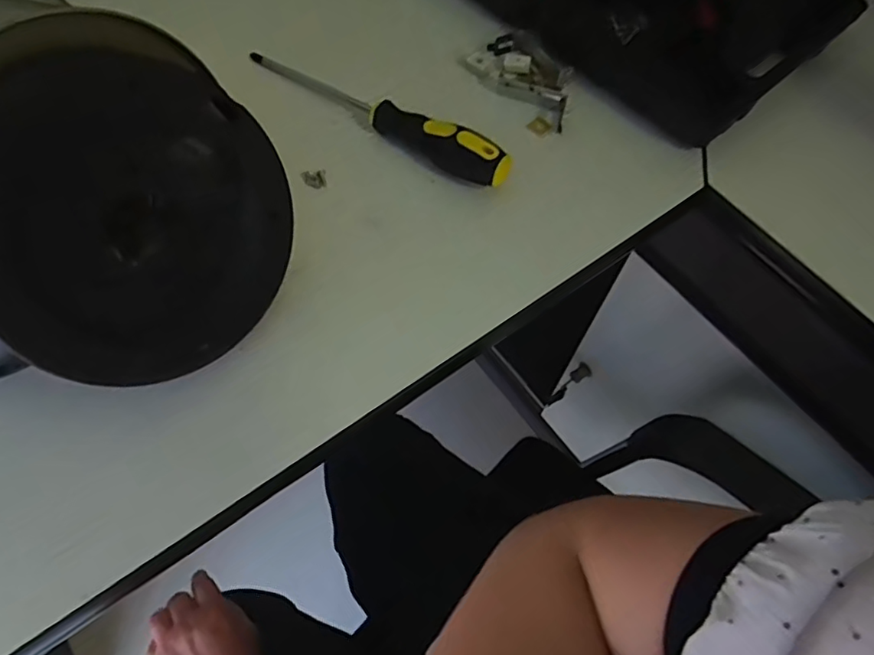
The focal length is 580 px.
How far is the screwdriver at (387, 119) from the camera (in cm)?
40.3
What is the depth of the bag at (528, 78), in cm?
43.1
